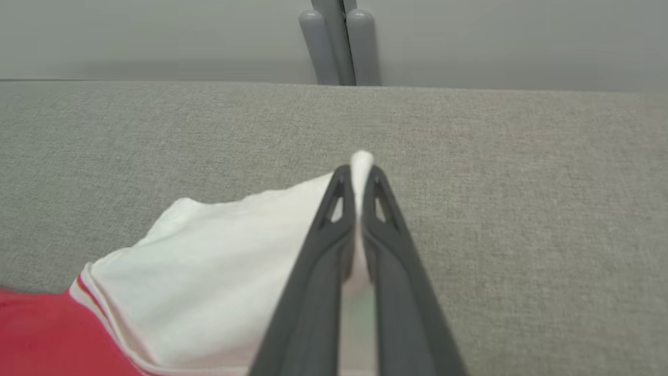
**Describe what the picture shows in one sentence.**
A dark two-fingered gripper pinches a piece of white and red fabric over a grey textured surface, with a pale wall and part of a grey device behind it.

**Are the camera and point column 126, row 181 less than 50 cm apart? Return a boolean.**
True

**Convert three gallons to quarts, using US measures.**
Three US gallons is 12 quarts.

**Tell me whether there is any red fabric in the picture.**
Yes, at the lower left.

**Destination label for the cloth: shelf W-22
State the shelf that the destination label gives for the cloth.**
Shelf W-22

**Estimate how far from the lens the point near column 336, row 42 is. [cm]**
Roughly 52.9 cm

**Tell me the distance from the camera to point column 468, row 305. [cm]**
Roughly 16.5 cm

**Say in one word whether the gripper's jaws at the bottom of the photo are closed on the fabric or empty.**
Closed

